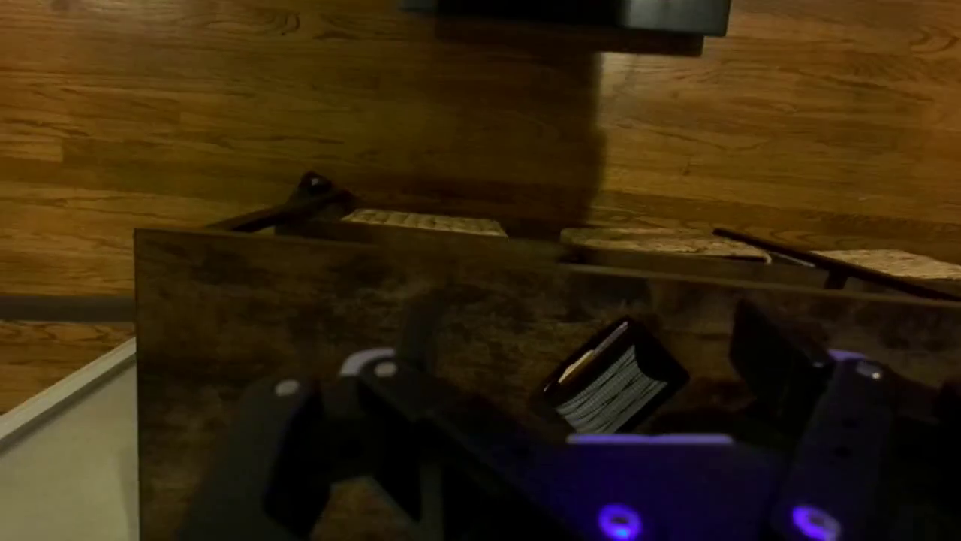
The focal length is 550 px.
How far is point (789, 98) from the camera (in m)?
1.25
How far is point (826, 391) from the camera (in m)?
0.10
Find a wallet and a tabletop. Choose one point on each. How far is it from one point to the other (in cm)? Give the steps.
Wallet: pixel (616, 379), depth ≈ 49.9 cm
Tabletop: pixel (224, 315), depth ≈ 50.0 cm
Difference in the image plane ≈ 36.0 cm
Depth difference = 50.0 - 49.9 = 0.1 cm
Distance = √(difference in the image plane² + depth difference²) = √(36.0² + 0.1²) = 36.0 cm
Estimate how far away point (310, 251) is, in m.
0.49
